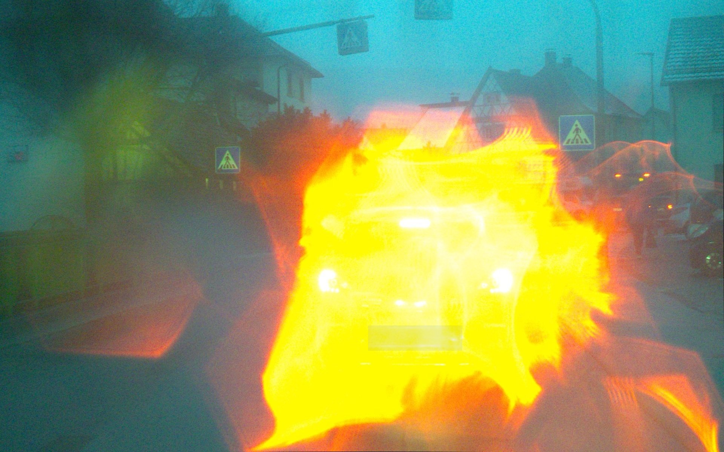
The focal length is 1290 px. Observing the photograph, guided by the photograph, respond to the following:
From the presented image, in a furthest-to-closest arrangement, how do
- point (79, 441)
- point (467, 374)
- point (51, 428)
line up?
point (467, 374) → point (51, 428) → point (79, 441)

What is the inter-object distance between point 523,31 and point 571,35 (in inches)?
39.5

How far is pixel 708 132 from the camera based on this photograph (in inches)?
2009

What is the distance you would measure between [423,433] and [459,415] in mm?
290

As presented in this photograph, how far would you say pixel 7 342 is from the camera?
13.7m

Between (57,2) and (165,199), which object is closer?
(57,2)

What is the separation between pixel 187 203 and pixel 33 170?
4.99 meters

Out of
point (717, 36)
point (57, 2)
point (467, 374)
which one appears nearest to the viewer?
point (467, 374)

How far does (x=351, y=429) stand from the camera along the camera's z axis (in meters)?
9.19

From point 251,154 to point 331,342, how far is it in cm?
2733

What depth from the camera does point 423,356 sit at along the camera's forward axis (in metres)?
9.31

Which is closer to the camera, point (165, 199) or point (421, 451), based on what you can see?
point (421, 451)

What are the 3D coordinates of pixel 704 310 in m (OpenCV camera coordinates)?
(4.32, 1.11, 16.16)

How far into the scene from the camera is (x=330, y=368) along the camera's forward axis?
946 centimetres

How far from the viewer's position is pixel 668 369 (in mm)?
11231

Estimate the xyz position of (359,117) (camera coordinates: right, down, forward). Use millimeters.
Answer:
(-7, -3733, 46721)

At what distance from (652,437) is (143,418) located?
3.42 metres

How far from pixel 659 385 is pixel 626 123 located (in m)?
17.1

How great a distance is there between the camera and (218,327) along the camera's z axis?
36.6 metres

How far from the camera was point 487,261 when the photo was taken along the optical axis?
9464 millimetres

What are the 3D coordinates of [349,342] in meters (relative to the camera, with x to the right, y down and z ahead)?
(-0.07, 0.88, 9.40)

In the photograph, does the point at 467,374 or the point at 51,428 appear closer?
the point at 51,428

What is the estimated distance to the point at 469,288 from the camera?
372 inches
